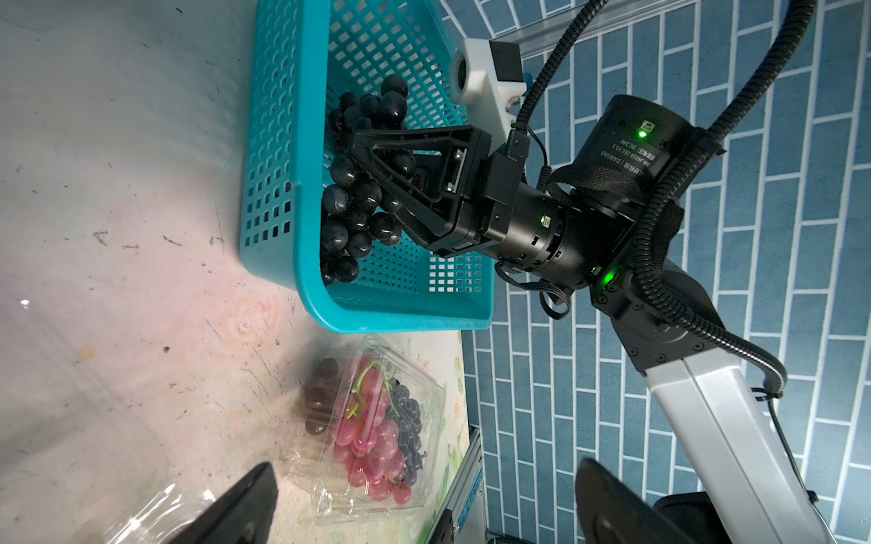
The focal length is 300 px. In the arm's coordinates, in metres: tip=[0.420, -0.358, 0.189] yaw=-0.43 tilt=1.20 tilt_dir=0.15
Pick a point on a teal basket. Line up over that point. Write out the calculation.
Teal basket: pixel (376, 36)
Spot straight below the gripper: (145, 398)
Offset right in the picture ≈ 0.125 m
Offset up in the picture ≈ 0.274 m
Picture right, in the arm's axes = (cos(yaw), sin(yaw)) = (cos(-0.43), sin(-0.43)) = (0.909, -0.417)
Picture up, in the arm's axes = (-sin(yaw), cos(yaw)) = (0.417, 0.909)
Move = offset right * picture right + offset up * picture up = 0.125 * (0.909, -0.417) + 0.274 * (0.417, 0.909) = (0.228, 0.197) m
New position = tip + move = (0.420, -0.358) + (0.228, 0.197) = (0.648, -0.161) m
Length of the move = sqrt(0.228^2 + 0.197^2) = 0.301 m
Lined up before the move (within 0.02 m)? 0.301 >= 0.02, so no
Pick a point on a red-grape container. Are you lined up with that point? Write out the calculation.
Red-grape container: pixel (370, 440)
Spot straight below the gripper: (145, 398)
Offset right in the picture ≈ 0.120 m
Offset up in the picture ≈ -0.053 m
Picture right, in the arm's axes = (cos(yaw), sin(yaw)) = (cos(-0.43), sin(-0.43)) = (0.909, -0.417)
Picture up, in the arm's axes = (-sin(yaw), cos(yaw)) = (0.417, 0.909)
Move = offset right * picture right + offset up * picture up = 0.120 * (0.909, -0.417) + (-0.053) * (0.417, 0.909) = (0.087, -0.098) m
New position = tip + move = (0.420, -0.358) + (0.087, -0.098) = (0.507, -0.456) m
Length of the move = sqrt(0.087^2 + (-0.098)^2) = 0.131 m
Lined up (within 0.02 m)? 0.131 >= 0.02, so no
